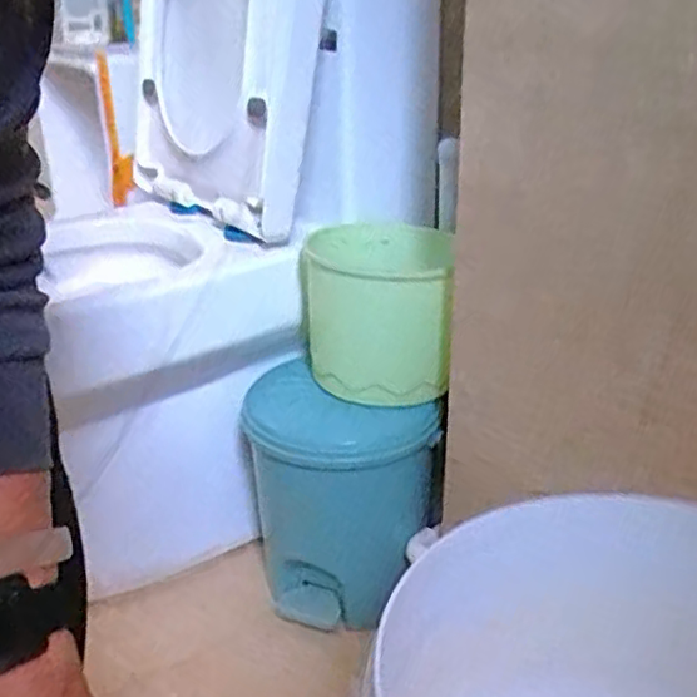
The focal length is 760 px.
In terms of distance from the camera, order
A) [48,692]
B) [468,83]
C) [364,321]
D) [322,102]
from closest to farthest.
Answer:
[48,692]
[468,83]
[364,321]
[322,102]

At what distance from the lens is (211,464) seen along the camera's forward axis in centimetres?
95.8

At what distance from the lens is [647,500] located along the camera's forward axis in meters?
0.48

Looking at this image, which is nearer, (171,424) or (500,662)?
(500,662)

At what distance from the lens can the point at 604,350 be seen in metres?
0.62

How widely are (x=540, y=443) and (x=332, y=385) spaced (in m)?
0.23

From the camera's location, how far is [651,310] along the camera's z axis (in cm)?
57.2

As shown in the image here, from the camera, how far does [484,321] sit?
729 mm

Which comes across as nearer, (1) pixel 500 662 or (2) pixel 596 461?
(1) pixel 500 662

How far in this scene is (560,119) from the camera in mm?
534

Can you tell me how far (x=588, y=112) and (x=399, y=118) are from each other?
358 millimetres

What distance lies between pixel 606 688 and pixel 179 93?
744 millimetres

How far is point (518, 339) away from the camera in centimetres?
70.3

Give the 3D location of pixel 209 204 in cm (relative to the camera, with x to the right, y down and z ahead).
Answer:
(-16.4, -17.0, 90.1)

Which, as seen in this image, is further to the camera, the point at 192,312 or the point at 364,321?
the point at 192,312

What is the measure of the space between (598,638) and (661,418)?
0.17 meters

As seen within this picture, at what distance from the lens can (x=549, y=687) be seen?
511 millimetres

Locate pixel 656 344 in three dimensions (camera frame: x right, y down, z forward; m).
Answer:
(0.231, -0.003, 0.569)

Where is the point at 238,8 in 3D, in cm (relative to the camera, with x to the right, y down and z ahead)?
(-11.1, -34.3, 76.7)

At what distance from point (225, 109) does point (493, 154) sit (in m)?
0.34

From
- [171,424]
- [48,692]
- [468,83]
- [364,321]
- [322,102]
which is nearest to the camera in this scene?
[48,692]

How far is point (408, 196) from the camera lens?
0.88 m

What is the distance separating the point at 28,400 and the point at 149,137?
0.68m
